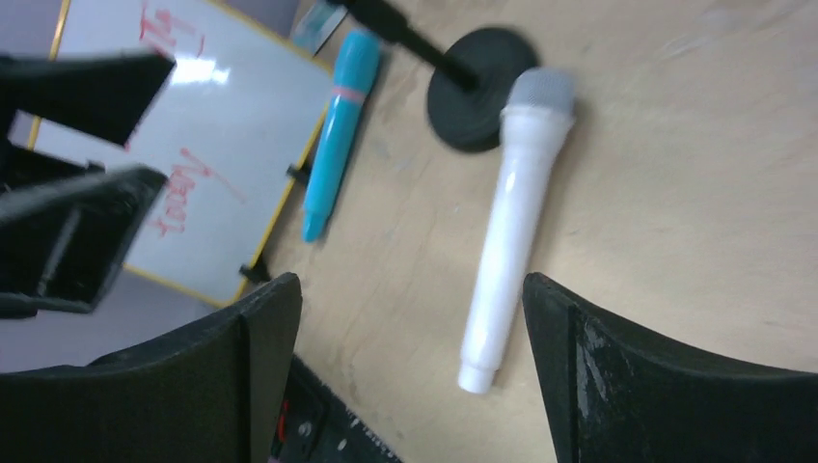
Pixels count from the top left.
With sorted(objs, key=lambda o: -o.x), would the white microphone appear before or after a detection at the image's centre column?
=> Before
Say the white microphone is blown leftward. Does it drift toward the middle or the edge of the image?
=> The middle
